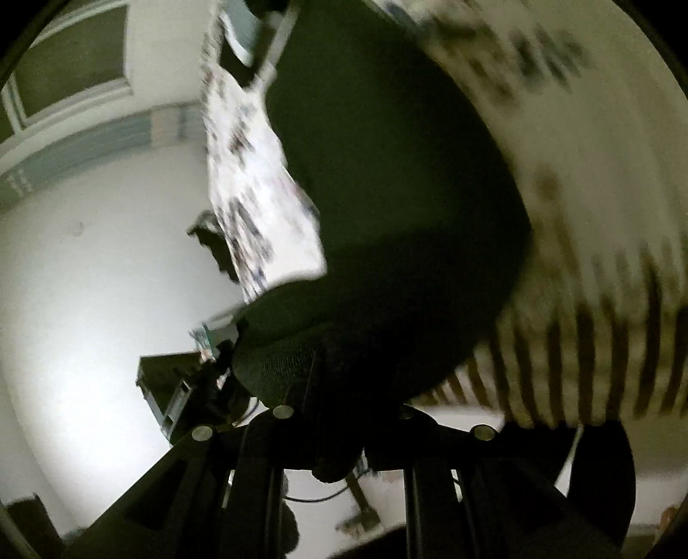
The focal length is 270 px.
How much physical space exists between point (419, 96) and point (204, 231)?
1.892m

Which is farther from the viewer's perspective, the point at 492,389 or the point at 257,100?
the point at 257,100

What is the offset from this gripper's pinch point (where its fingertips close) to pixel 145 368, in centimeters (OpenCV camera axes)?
(-18.8, 3.9, 6.4)

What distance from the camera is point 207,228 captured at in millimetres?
1674

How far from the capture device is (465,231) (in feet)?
0.380

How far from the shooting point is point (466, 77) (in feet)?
0.411

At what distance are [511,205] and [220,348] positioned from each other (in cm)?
27.3

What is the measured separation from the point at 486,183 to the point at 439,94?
57 mm

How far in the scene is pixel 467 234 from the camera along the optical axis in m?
0.116

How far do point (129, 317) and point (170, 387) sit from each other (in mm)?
1957

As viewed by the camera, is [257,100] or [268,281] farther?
[268,281]

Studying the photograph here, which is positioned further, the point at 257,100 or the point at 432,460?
the point at 257,100

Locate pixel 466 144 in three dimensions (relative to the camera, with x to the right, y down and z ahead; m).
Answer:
(0.064, -0.074, 0.111)

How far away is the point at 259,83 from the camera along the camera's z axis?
45.2 centimetres

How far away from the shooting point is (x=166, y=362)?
220mm

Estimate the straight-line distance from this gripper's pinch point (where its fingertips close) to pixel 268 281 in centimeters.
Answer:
66.2

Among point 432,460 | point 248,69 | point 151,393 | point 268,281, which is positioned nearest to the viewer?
point 432,460

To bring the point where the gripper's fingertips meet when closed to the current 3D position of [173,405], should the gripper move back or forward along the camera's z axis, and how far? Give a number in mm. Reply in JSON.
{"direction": "forward", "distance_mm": 57}

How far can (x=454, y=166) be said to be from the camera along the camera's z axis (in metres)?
0.112

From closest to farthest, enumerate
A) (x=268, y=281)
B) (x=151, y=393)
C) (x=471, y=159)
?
(x=471, y=159) < (x=151, y=393) < (x=268, y=281)

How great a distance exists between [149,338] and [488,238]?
2.147 meters

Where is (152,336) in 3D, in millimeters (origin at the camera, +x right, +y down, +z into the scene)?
(-1427, 353, 1594)

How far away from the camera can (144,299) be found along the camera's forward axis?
1.603m

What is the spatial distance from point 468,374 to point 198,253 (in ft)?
6.746

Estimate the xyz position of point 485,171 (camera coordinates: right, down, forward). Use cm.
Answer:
(7.3, -6.0, 11.2)

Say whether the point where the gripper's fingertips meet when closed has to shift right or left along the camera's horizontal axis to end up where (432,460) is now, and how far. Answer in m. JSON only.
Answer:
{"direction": "right", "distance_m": 0.021}

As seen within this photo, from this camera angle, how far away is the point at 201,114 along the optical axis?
65.67 inches
